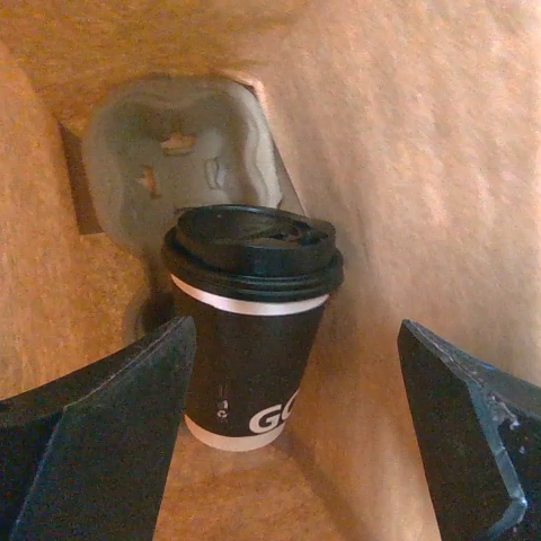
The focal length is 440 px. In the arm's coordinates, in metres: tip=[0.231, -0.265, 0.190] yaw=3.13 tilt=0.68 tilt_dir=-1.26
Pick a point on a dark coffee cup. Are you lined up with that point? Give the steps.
Dark coffee cup: at (255, 271)
Where the gripper would land if it went straight down: (317, 300)
Error right in the image ≈ -0.022 m
Error up in the image ≈ 0.013 m
Image right, in the arm's axes = (cos(yaw), sin(yaw)) = (cos(3.13), sin(3.13)) = (-1.000, 0.012)
Image up, in the arm's axes = (-sin(yaw), cos(yaw)) = (-0.012, -1.000)
Move = error right * image right + error up * image up = -0.022 * (-1.000, 0.012) + 0.013 * (-0.012, -1.000) = (0.022, -0.013) m
Goal = tip + move = (0.231, -0.265) + (0.022, -0.013) = (0.253, -0.278) m
Distance to move = sqrt(0.022^2 + (-0.013)^2) = 0.026 m
Lined up (within 0.02 m)? 0.026 >= 0.02, so no
